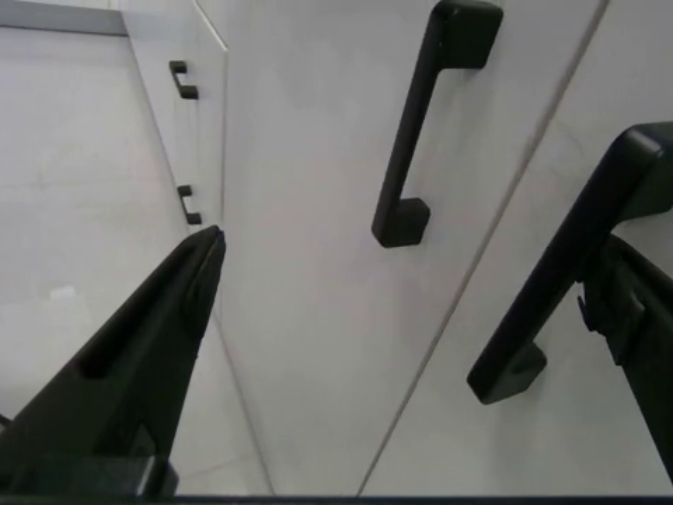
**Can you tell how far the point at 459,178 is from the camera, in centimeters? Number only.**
17.3

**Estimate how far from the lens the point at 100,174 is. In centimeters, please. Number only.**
114.8

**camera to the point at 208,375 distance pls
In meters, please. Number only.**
0.769

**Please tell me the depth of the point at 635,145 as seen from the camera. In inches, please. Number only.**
3.4

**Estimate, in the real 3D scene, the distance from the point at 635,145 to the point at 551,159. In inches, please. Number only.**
1.8

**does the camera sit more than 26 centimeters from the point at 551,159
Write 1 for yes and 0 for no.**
0

